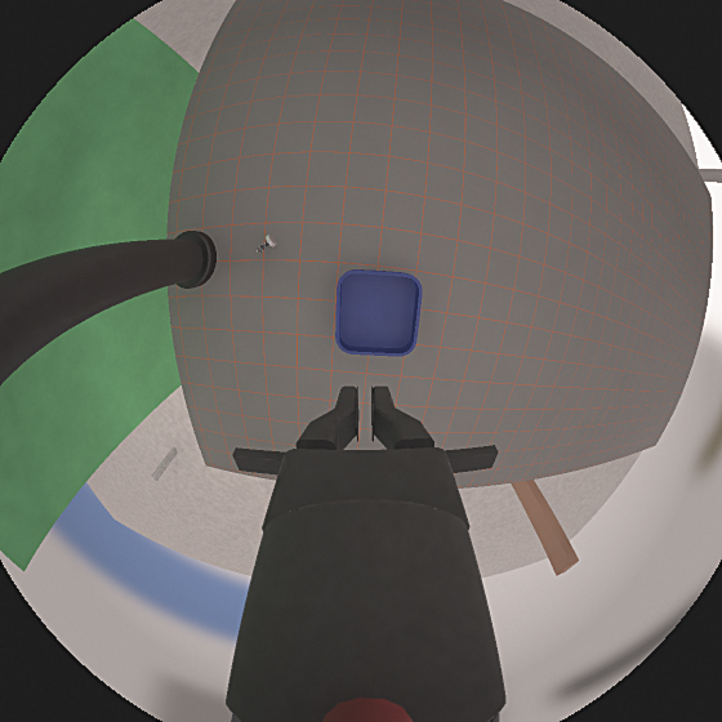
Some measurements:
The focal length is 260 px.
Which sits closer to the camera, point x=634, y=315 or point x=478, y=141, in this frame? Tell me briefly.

The nearer one is point x=478, y=141.

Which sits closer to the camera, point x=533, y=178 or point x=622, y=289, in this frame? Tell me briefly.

The nearer one is point x=533, y=178.

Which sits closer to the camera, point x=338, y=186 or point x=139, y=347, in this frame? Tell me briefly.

The nearer one is point x=338, y=186.

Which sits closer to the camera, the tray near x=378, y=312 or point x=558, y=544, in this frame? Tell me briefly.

The nearer one is the tray near x=378, y=312.

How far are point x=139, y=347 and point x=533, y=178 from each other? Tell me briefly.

~1.011 m

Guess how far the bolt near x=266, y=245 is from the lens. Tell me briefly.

I'd estimate 0.306 m.

